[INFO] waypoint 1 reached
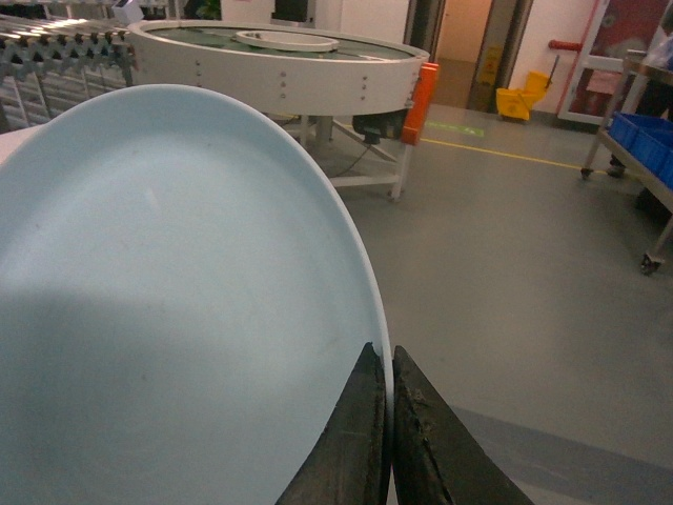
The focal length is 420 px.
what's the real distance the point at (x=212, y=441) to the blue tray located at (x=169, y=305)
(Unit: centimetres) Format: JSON {"result_cm": 4.4}
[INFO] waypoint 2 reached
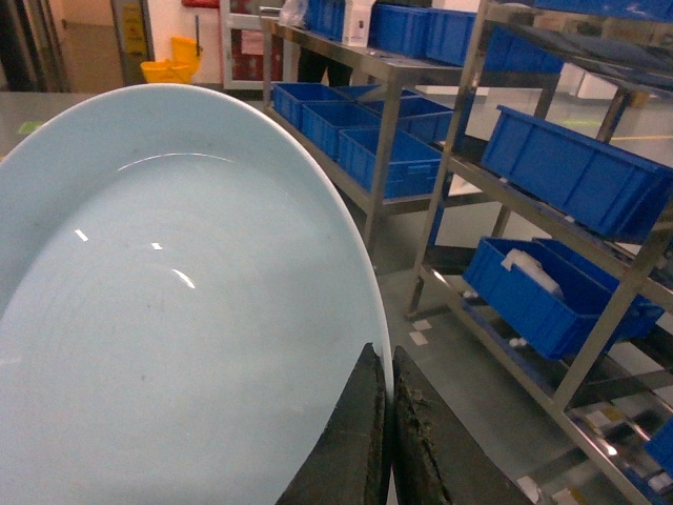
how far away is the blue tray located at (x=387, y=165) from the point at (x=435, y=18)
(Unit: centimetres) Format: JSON {"result_cm": 61.8}
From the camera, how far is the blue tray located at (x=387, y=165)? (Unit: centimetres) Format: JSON {"result_cm": 155.7}
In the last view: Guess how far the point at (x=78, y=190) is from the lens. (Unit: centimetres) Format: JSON {"result_cm": 14.9}
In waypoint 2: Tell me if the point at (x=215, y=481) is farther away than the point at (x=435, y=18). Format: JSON {"result": false}
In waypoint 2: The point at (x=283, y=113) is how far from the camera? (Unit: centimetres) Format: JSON {"result_cm": 245.3}
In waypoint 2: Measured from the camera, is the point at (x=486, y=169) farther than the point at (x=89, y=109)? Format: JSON {"result": true}
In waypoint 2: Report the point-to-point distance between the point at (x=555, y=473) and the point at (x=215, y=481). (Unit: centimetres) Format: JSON {"result_cm": 138.2}
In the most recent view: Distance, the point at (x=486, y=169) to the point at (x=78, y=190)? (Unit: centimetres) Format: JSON {"result_cm": 126.9}
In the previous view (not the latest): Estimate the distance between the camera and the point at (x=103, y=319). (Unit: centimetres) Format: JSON {"result_cm": 14.2}
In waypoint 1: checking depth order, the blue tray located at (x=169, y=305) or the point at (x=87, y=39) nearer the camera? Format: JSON {"result": "blue tray located at (x=169, y=305)"}
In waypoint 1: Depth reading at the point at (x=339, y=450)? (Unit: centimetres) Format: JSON {"result_cm": 6.7}
